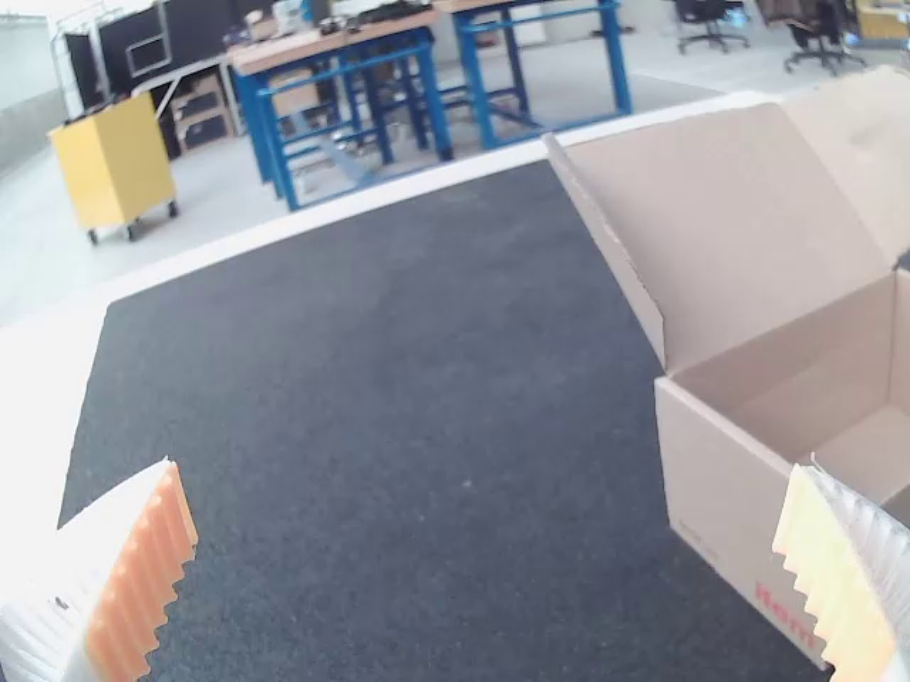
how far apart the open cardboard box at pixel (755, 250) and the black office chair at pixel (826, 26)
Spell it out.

five thousand seven hundred three millimetres

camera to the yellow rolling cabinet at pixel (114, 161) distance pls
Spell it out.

four thousand two hundred forty-four millimetres

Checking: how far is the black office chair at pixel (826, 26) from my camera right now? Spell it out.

four thousand nine hundred twenty-three millimetres

